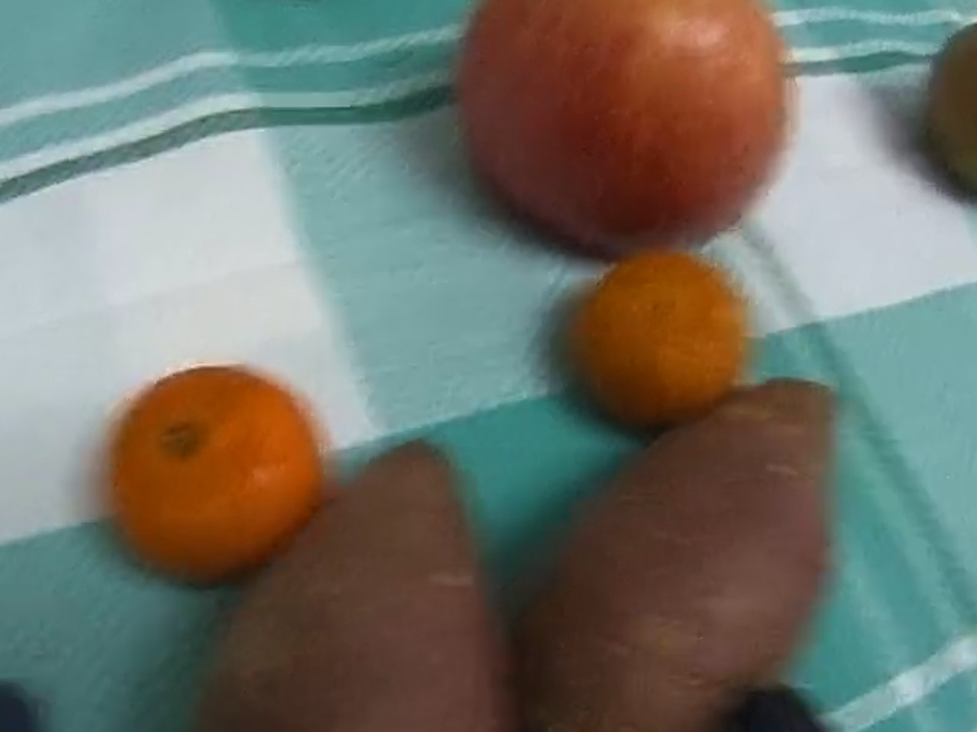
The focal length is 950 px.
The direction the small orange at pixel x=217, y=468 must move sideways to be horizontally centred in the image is right.
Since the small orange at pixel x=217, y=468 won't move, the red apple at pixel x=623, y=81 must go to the left in the image to meet it.
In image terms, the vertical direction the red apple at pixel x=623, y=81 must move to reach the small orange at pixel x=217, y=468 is down.
